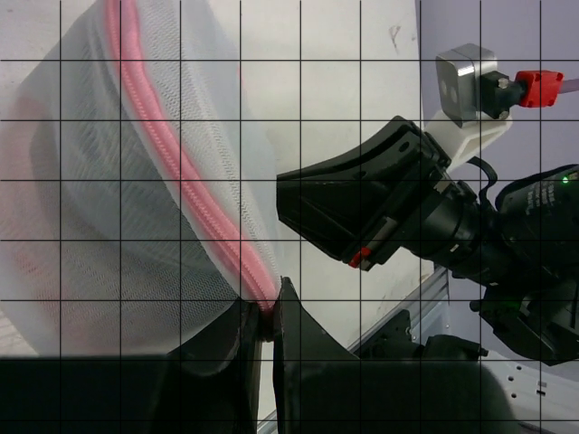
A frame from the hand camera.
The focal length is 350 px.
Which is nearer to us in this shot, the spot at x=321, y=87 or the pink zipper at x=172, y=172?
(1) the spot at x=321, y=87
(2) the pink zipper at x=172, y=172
2
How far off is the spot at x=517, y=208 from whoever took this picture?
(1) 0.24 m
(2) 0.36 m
1
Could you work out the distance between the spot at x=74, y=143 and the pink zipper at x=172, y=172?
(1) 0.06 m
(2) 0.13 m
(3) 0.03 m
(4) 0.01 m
1
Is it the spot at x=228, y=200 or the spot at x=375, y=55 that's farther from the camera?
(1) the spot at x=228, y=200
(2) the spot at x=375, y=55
2
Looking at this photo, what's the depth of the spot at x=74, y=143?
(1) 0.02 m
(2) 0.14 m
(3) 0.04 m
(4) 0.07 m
2
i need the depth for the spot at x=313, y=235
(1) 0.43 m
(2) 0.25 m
2
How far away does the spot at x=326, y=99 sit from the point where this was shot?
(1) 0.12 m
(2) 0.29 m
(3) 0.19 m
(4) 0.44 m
4
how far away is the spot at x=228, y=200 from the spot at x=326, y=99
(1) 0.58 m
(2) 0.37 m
2
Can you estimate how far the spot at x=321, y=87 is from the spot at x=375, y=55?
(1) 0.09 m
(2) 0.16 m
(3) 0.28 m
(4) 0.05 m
2
